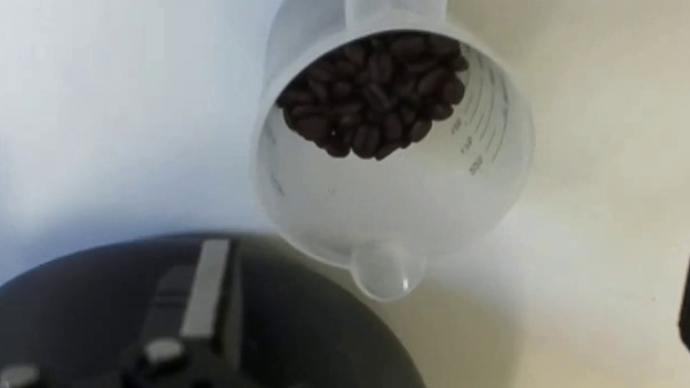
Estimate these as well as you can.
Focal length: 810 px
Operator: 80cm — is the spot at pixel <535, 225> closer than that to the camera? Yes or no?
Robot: yes
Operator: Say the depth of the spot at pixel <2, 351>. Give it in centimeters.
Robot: Its depth is about 29.2cm.
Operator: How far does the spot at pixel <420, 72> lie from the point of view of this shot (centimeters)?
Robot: Close to 28.5cm.
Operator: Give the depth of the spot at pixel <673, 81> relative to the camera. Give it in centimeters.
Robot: It's roughly 33.4cm from the lens.
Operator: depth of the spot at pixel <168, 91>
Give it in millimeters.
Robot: Somewhere near 310mm.
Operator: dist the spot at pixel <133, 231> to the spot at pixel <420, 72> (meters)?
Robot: Somewhere around 0.143m.
